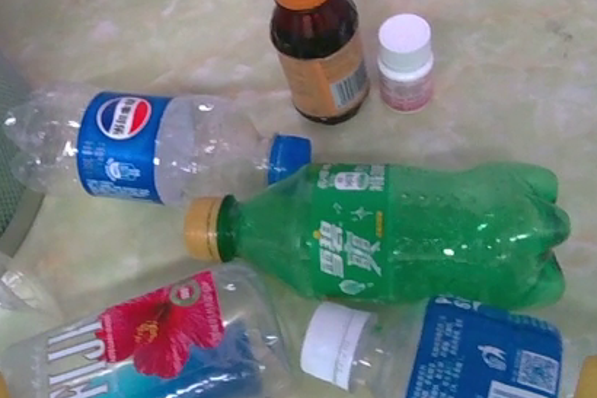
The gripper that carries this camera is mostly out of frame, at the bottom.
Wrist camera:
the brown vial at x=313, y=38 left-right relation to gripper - right
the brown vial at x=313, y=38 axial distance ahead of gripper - 196mm
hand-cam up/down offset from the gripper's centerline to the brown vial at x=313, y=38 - up: 17mm
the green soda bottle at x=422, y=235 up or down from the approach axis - down
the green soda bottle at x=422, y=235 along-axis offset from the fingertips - 120mm
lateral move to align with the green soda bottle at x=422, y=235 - right: 53mm
